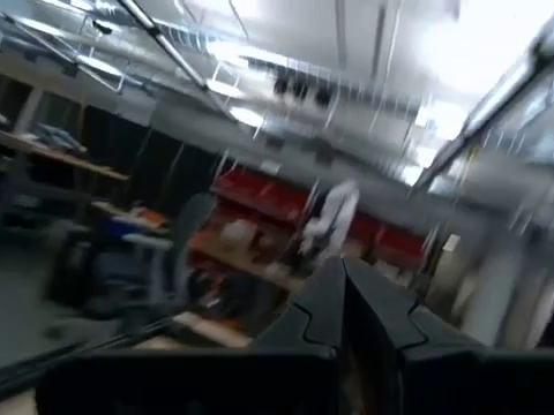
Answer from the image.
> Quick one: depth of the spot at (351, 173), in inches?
It's about 155.0 in away.
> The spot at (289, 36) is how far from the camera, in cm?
I'd say 306.5 cm.
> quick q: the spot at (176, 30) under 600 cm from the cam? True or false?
True
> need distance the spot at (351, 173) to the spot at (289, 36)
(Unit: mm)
It's about 1524 mm.
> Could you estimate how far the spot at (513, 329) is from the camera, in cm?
335.0 cm, roughly.
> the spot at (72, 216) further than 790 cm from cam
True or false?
False
